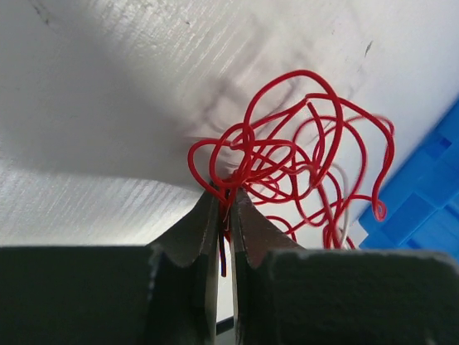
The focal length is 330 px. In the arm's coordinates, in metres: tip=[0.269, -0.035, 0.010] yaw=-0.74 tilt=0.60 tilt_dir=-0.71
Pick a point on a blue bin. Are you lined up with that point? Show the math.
Blue bin: at (437, 197)
Spot straight below the gripper: (220, 183)
Gap right in the picture ≈ 0.218 m
Gap up in the picture ≈ -0.147 m
Picture right, in the arm's axes = (cos(yaw), sin(yaw)) = (cos(-0.74), sin(-0.74)) = (0.738, -0.674)
Picture up, in the arm's axes = (-sin(yaw), cos(yaw)) = (0.674, 0.738)
Move = gap right × picture right + gap up × picture up = 0.218 × (0.738, -0.674) + (-0.147) × (0.674, 0.738) = (0.062, -0.255) m
New position = tip + move = (0.269, -0.035) + (0.062, -0.255) = (0.331, -0.290) m
Distance to move = √(0.062² + (-0.255)²) = 0.262 m
Lined up (within 0.02 m)? 0.262 ≥ 0.02, so no
